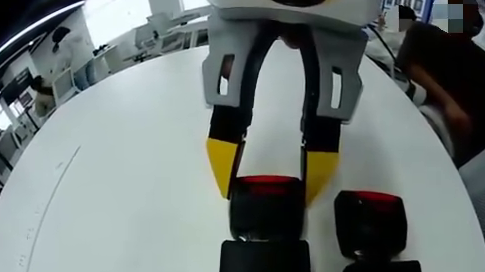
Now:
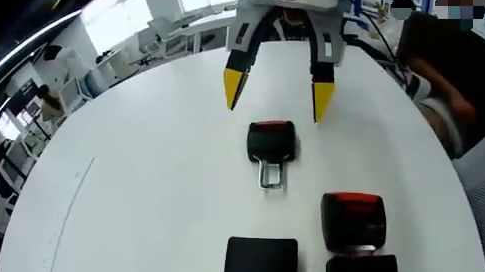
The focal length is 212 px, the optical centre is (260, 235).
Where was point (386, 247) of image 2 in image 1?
[405, 252]
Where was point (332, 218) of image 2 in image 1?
[348, 218]
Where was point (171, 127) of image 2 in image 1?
[163, 119]
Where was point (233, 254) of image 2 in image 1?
[238, 260]
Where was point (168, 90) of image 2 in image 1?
[161, 84]
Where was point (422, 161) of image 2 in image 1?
[428, 165]
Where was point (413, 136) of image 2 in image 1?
[417, 140]
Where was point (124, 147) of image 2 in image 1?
[111, 140]
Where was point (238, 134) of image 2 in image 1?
hidden
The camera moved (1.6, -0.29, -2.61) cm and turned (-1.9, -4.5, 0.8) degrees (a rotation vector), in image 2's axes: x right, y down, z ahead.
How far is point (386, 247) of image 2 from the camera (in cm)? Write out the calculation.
Match in image 1: (405, 252)
Lens distortion: too large to triangulate
Depth by eye ≈ 16.5 cm
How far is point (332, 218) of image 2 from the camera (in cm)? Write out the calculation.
Match in image 1: (348, 218)
Lens distortion: too large to triangulate
Depth by eye ≈ 15.5 cm
